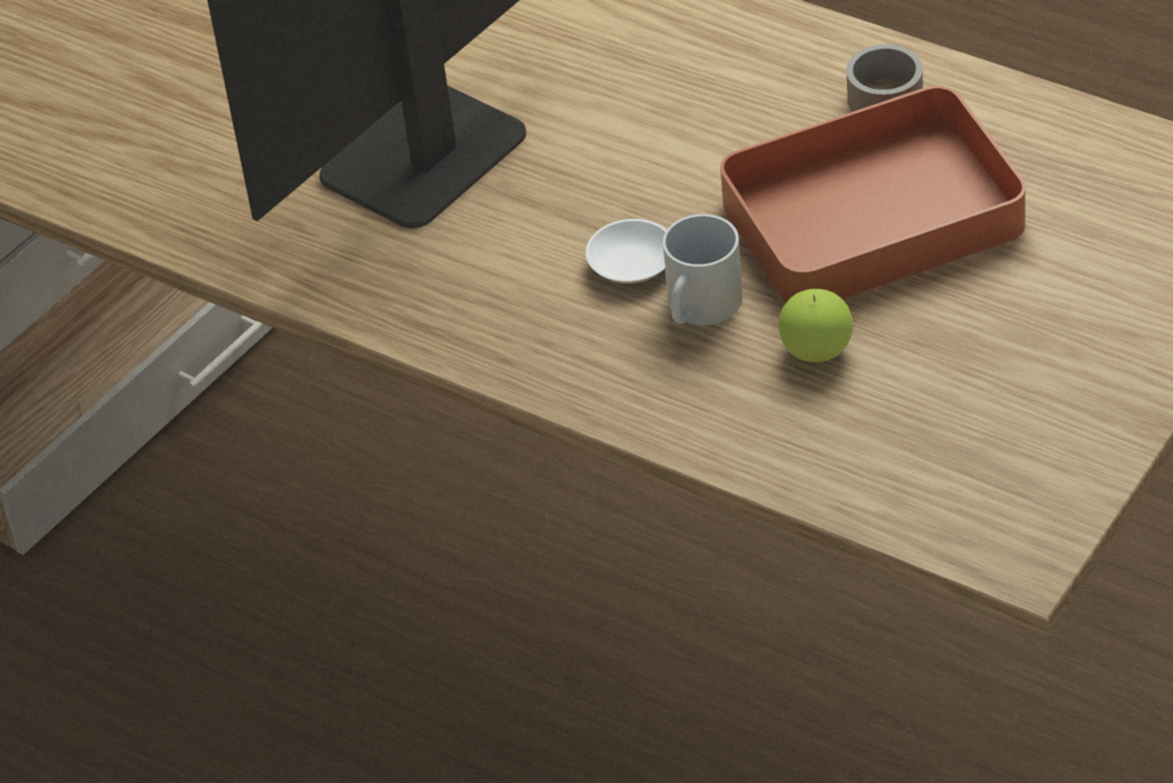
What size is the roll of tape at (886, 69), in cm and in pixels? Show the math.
True size ≈ 9.8 cm
Endpoints: (846, 83), (919, 59)
Size in the image = √((919 - 846)² + (83 - 59)²) = 77 px
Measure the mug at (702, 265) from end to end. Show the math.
True size ≈ 12.6 cm
Endpoints: (698, 214), (707, 324)
Size in the image = √((707 - 698)² + (324 - 214)²) = 110 px
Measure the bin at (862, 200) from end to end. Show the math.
True size ≈ 32.1 cm
Endpoints: (743, 240), (1004, 153)
Size in the image = √((1004 - 743)² + (240 - 153)²) = 275 px
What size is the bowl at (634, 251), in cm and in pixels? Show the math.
True size ≈ 9.0 cm
Endpoints: (586, 251), (663, 251)
Size in the image = 663 - 586 = 77 px
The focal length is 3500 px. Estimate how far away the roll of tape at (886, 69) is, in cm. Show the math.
Depth = focal length · true size / size in the image = 3500 · 9.8 / 77 = 445.5 cm
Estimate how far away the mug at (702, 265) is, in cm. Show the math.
Depth = focal length · true size / size in the image = 3500 · 12.6 / 110 = 400.9 cm
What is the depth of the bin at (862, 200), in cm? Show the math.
Depth = focal length · true size / size in the image = 3500 · 32.1 / 275 = 408.5 cm
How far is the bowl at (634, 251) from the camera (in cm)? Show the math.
Depth = focal length · true size / size in the image = 3500 · 9.0 / 77 = 409.1 cm
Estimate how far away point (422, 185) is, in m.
4.18
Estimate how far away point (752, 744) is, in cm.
467.2
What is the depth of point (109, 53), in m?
4.42
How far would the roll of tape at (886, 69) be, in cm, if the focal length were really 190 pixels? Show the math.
Depth = focal length · true size / size in the image = 190 · 9.8 / 77 = 24.2 cm
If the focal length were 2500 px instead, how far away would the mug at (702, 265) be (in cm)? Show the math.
Depth = focal length · true size / size in the image = 2500 · 12.6 / 110 = 286.4 cm
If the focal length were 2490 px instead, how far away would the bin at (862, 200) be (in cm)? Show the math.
Depth = focal length · true size / size in the image = 2490 · 32.1 / 275 = 290.7 cm
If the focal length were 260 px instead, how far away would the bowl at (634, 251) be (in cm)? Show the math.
Depth = focal length · true size / size in the image = 260 · 9.0 / 77 = 30.4 cm
